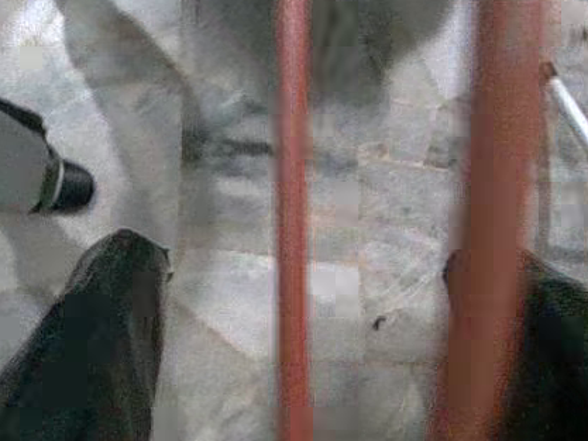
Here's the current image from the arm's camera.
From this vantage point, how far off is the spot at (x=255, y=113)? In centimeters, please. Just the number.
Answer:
78.7
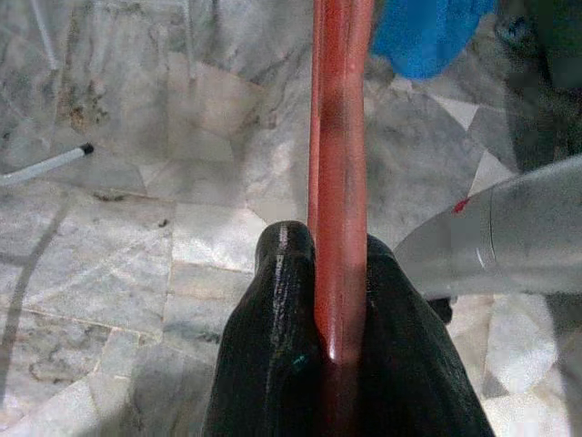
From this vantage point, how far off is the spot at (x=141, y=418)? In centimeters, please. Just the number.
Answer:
69.9
